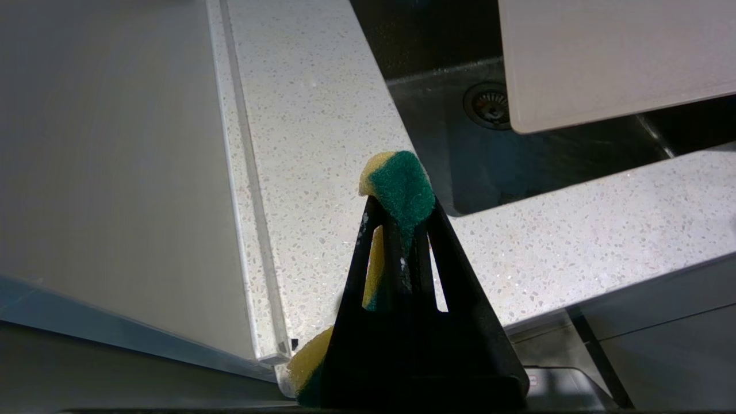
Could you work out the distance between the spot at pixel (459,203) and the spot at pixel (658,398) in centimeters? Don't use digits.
Sixty-three centimetres
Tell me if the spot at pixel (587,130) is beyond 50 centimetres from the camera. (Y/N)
Y
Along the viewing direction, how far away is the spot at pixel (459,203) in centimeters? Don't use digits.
Fifty-nine centimetres
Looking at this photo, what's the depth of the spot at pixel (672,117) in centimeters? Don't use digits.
Sixty-three centimetres
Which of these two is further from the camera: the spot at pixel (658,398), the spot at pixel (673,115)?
The spot at pixel (658,398)
